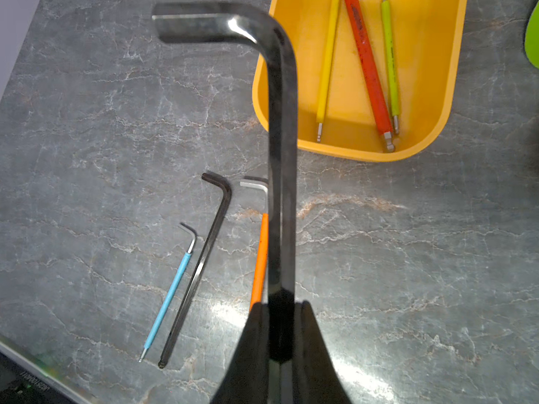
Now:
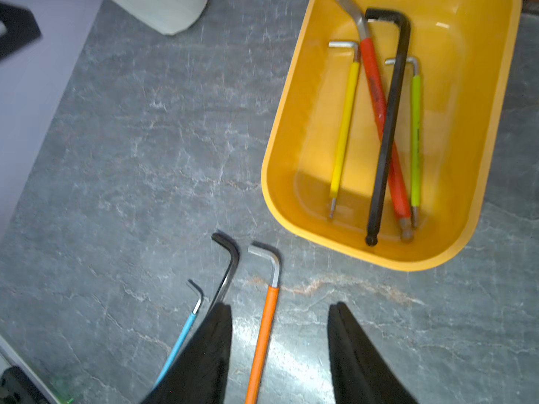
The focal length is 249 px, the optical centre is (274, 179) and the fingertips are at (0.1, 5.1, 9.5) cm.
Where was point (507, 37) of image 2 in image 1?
out of view
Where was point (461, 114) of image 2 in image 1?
[429, 34]
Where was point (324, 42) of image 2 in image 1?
out of view
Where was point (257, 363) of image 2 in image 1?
[257, 286]
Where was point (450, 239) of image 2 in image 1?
[428, 129]
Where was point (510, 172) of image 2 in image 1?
[471, 85]
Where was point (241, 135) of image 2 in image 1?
[225, 77]
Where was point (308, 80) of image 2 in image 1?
[289, 17]
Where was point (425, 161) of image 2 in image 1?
[400, 77]
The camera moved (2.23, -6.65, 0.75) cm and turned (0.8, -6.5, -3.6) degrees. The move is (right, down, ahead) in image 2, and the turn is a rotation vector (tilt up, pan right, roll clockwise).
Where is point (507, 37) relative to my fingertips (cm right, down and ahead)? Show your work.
Match in image 1: out of view, so can't triangulate
Estimated depth ≈ 17.7 cm
Right of the camera ≈ 16.6 cm
Down from the camera ≈ -9.5 cm
From the fingertips = (right, down, depth) - fingertips = (16.6, -9.5, 17.7) - (0.1, 5.1, 9.5) = (16.5, -14.6, 8.2) cm
Between the fingers? no
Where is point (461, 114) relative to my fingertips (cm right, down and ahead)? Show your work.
Match in image 1: (429, 34)
Lens distortion: small, but non-square pixels can throw off triangulation
Estimated depth ≈ 23.1 cm
Right of the camera ≈ 17.4 cm
Down from the camera ≈ -5.6 cm
From the fingertips = (right, down, depth) - fingertips = (17.4, -5.6, 23.1) - (0.1, 5.1, 9.5) = (17.3, -10.7, 13.6) cm
Between the fingers? no
